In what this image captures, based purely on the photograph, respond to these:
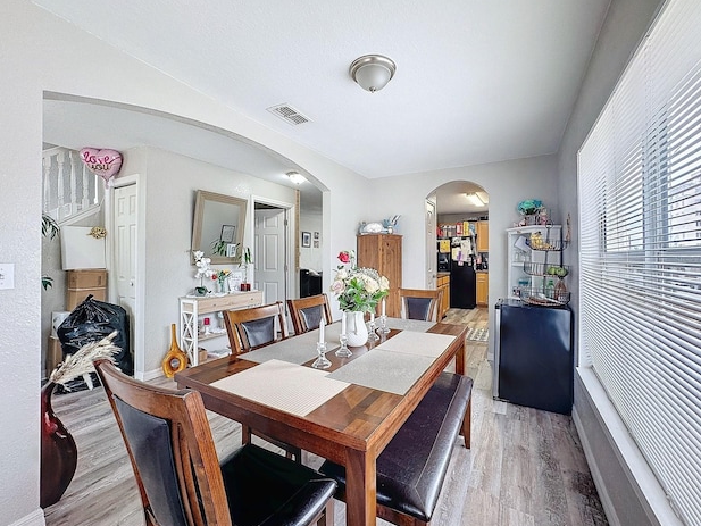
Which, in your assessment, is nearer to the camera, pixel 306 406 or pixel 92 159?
pixel 306 406

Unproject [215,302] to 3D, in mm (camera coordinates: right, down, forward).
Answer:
(-1557, 456, 3666)

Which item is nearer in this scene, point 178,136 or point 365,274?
point 365,274

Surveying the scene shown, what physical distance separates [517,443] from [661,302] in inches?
62.9

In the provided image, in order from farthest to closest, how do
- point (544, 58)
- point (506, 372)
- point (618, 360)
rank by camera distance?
point (506, 372), point (544, 58), point (618, 360)

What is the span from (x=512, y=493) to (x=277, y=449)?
4.86 feet

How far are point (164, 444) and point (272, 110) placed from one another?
96.7 inches

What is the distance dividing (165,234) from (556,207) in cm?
439

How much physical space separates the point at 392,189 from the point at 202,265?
109 inches

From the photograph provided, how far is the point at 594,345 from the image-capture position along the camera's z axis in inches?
77.9

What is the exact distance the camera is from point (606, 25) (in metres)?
1.55

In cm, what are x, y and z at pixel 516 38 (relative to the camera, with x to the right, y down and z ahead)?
(91, -123, 169)

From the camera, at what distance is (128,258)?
11.8ft

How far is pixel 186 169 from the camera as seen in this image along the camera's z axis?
3.70 meters

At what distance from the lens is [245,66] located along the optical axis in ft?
6.48

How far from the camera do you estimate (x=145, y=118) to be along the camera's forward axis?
2715 millimetres

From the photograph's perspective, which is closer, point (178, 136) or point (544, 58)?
point (544, 58)

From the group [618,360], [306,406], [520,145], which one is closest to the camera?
[306,406]

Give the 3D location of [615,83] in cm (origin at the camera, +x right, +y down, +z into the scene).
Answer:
(123, -83, 143)

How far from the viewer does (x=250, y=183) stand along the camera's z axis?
453cm

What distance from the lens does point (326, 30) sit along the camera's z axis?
165cm

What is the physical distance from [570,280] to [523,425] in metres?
1.31

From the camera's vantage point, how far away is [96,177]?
12.6 ft
